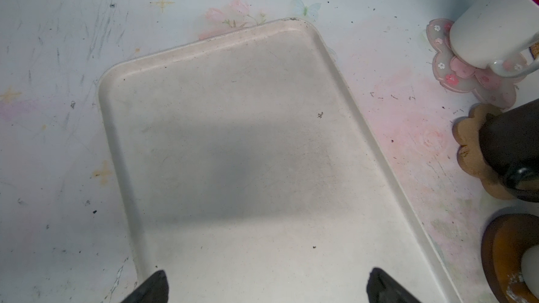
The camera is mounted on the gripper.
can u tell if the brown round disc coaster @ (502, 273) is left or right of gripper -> right
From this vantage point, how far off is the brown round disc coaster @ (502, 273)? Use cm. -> 21.3 cm
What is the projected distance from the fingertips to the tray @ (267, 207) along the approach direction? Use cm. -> 10.5 cm
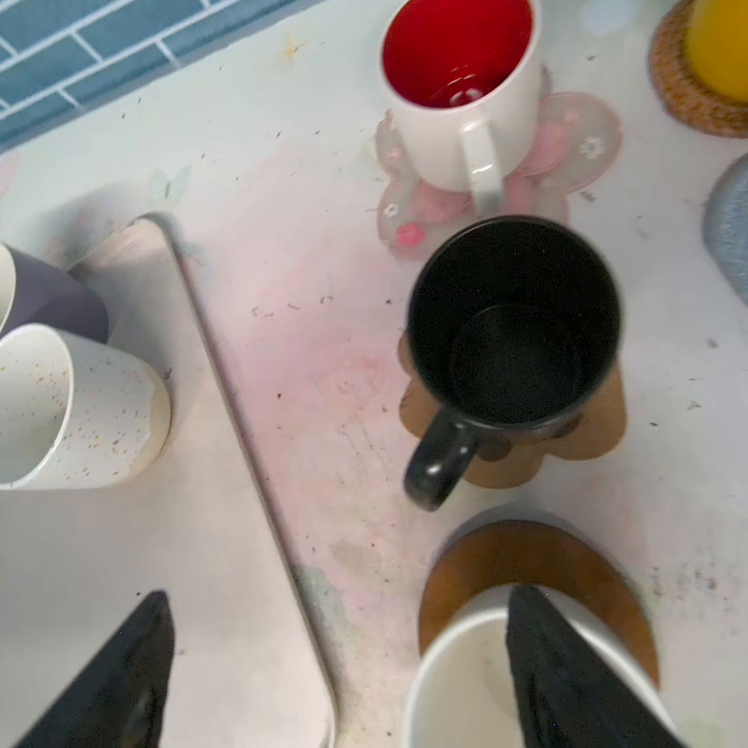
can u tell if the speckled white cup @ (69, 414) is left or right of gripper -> left
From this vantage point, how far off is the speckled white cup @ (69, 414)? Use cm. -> 27.1 cm
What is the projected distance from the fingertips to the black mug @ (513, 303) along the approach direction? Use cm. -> 19.8 cm
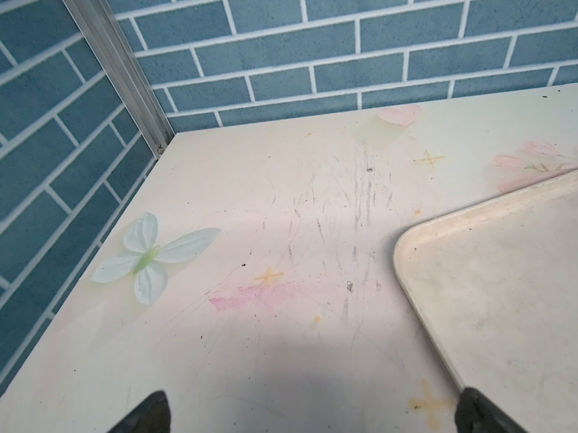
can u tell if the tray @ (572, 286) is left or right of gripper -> right
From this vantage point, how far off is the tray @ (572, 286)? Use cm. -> 19.0 cm
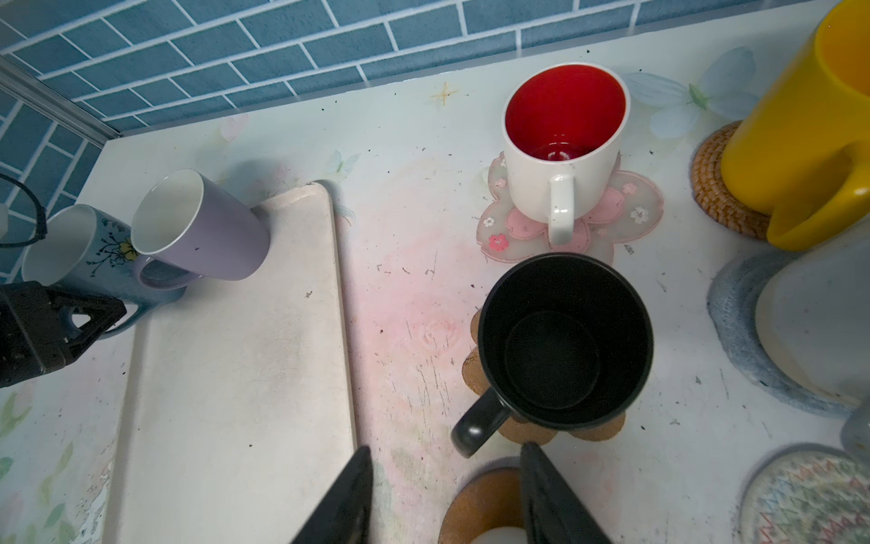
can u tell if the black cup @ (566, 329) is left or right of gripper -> right
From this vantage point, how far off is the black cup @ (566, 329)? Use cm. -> 23.8 cm
